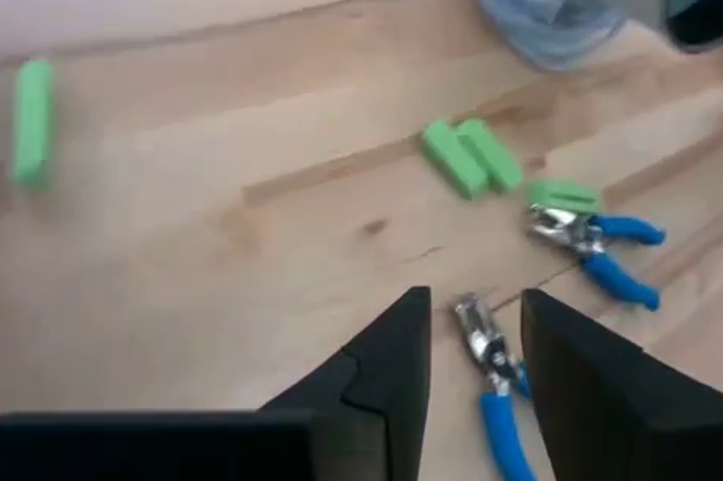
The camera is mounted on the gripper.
Question: In this wrist-cam shot, is the green eraser block at 505,169 on the left or the right side of the fingers?
Answer: Looks like right.

Question: How far past the fingertips, in the pointing direction, is the green eraser block at 505,169 in centimetres?
Answer: Estimated 24.9 cm.

